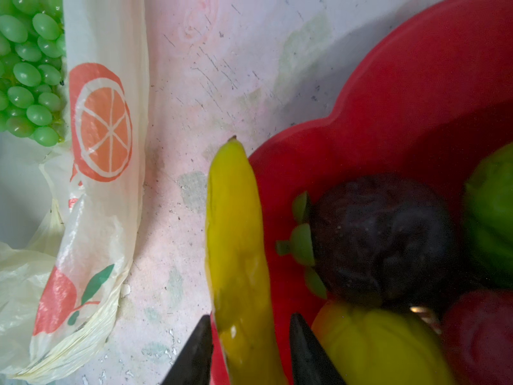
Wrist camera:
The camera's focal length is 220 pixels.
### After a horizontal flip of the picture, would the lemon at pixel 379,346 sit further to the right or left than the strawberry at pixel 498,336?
right

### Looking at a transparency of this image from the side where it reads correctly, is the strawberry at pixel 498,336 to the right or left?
right

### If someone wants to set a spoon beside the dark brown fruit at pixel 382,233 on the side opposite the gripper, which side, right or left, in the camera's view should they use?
right

